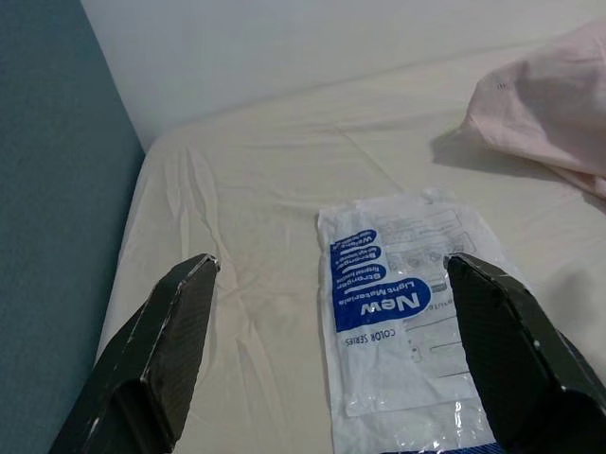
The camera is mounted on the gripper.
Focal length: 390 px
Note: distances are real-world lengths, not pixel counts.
The vector from pixel (253, 226) to pixel (301, 254) has a length of 96 mm.
In this image, the depth of pixel (301, 254) is roughly 451 mm.
distance from pixel (93, 219) to pixel (465, 319) is roughly 502 mm
Between pixel (253, 226) and pixel (73, 382), the more distant from the lens is pixel (253, 226).
From the lens, pixel (465, 319) is about 98 mm away.
The estimated distance from pixel (168, 140) to pixel (73, 382) is 518 mm.
